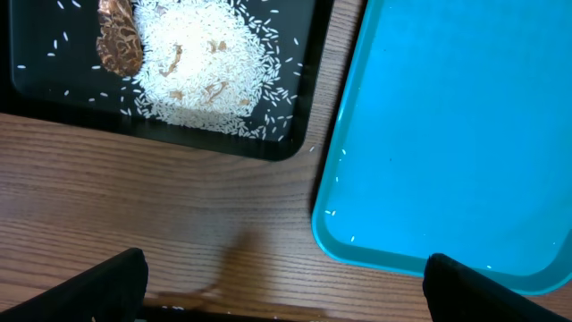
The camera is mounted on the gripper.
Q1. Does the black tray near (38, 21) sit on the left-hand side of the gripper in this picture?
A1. yes

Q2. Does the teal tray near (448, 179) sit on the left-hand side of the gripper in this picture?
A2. no

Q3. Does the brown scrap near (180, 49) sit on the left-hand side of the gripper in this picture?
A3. yes

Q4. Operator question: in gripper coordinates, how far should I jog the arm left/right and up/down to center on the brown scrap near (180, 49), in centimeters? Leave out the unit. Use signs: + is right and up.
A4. (-9.2, 4.9)

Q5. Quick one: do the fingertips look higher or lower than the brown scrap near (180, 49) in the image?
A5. lower

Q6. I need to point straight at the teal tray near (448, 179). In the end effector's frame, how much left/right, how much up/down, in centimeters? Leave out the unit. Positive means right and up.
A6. (16.5, -7.4)

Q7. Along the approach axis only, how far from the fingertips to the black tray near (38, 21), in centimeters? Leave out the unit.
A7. 19.8

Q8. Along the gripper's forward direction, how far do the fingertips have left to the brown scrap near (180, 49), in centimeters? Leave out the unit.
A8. 19.6

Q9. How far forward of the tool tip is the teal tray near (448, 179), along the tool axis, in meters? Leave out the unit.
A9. 0.187

